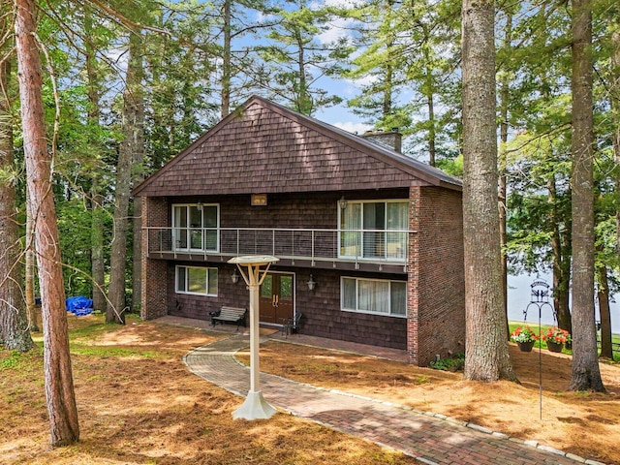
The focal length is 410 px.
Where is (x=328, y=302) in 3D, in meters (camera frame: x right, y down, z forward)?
(0.59, 2.18, 12.55)

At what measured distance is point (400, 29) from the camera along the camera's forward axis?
15.0 meters

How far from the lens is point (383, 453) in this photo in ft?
15.7

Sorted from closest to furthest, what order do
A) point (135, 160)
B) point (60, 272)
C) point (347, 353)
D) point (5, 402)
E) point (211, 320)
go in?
point (60, 272) < point (5, 402) < point (347, 353) < point (211, 320) < point (135, 160)

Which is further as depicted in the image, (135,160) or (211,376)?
(135,160)

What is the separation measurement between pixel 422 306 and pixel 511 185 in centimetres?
1131

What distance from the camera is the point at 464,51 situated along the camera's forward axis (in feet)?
24.5

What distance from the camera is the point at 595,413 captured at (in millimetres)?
6199

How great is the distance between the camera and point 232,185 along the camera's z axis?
13.1 metres

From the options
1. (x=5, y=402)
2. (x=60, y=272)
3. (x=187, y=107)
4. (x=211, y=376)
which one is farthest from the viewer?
(x=187, y=107)

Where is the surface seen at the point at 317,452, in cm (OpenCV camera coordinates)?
(9, 260, 479)

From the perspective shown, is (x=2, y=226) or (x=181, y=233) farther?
(x=181, y=233)

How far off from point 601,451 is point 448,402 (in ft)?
6.91

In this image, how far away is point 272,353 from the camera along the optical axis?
34.7 ft

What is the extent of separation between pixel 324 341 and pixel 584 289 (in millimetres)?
6819

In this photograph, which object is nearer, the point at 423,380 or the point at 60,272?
the point at 60,272

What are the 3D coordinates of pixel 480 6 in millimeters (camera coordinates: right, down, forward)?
(3067, -4058, 7270)

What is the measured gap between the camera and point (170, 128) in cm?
2331

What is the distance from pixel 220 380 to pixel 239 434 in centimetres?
273

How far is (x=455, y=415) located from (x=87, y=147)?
11441 millimetres

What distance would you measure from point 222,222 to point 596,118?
38.5ft

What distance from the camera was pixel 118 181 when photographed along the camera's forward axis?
599 inches

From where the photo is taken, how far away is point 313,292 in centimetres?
1281
